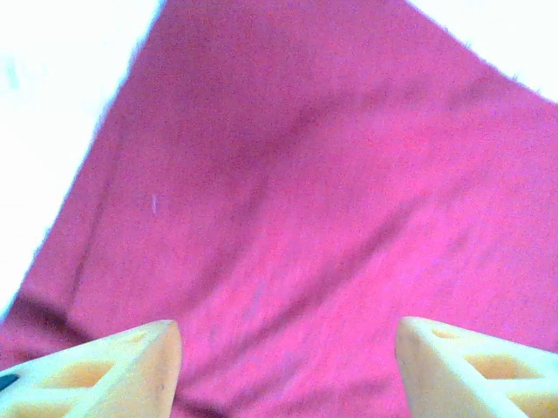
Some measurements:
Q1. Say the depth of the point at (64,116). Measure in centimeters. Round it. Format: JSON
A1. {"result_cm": 16}

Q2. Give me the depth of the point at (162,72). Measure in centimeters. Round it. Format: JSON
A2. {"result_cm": 18}

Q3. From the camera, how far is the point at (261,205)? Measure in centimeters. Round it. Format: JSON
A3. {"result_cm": 19}

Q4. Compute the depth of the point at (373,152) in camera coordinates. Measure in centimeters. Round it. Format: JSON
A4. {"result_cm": 22}

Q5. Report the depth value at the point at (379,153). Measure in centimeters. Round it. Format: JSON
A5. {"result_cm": 22}

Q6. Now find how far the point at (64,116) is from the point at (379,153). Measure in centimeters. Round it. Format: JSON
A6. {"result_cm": 18}

